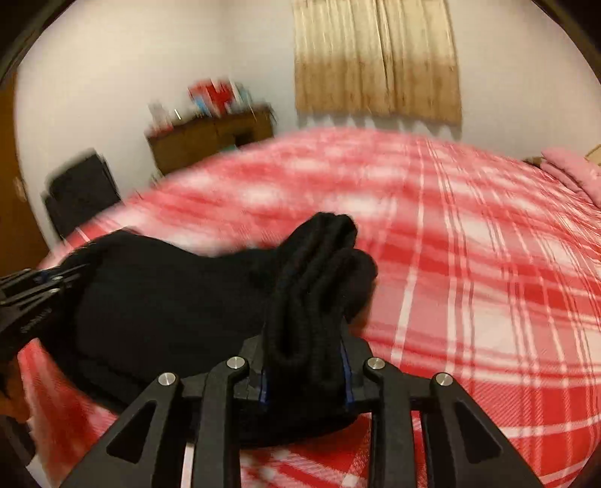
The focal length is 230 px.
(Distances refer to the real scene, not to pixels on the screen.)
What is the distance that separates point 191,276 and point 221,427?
153 millimetres

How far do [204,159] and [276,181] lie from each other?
57.14 inches

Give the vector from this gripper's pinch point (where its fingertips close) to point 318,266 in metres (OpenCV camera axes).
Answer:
(0.008, -0.032, 0.005)

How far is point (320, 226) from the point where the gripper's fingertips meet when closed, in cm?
6.5

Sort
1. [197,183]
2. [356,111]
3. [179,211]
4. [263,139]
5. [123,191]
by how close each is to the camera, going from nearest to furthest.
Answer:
[179,211]
[197,183]
[123,191]
[356,111]
[263,139]

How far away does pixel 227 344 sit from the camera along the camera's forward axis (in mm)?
132

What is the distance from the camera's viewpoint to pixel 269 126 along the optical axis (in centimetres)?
201.1

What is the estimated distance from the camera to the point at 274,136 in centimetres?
214.0

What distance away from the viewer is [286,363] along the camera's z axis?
3.37 inches

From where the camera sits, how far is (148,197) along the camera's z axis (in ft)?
1.190

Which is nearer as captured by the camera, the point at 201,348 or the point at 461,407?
the point at 461,407

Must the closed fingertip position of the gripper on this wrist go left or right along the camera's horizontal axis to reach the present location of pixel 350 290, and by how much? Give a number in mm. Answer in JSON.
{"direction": "right", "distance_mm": 25}

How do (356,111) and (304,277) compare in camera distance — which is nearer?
(304,277)

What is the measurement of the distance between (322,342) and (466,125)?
2.100m

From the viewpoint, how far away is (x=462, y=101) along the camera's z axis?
118.0 cm

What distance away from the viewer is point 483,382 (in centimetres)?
9.6

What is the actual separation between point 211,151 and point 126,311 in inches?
67.98

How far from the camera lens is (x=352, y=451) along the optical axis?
0.085 m

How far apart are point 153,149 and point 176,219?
1.798 m

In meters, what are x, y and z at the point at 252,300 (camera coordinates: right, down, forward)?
(-0.035, 0.029, 0.157)

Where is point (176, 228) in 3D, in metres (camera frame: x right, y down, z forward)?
(-0.166, -0.040, 0.268)

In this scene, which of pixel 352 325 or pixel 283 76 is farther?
pixel 283 76

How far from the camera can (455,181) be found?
0.371 m

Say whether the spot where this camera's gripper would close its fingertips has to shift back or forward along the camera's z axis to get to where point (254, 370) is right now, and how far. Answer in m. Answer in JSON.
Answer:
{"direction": "back", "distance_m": 0.054}

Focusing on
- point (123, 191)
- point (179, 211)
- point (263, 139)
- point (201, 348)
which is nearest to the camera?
point (201, 348)

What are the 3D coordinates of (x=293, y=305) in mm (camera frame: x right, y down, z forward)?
(-5, 23, 113)

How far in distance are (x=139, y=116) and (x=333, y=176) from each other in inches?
77.00
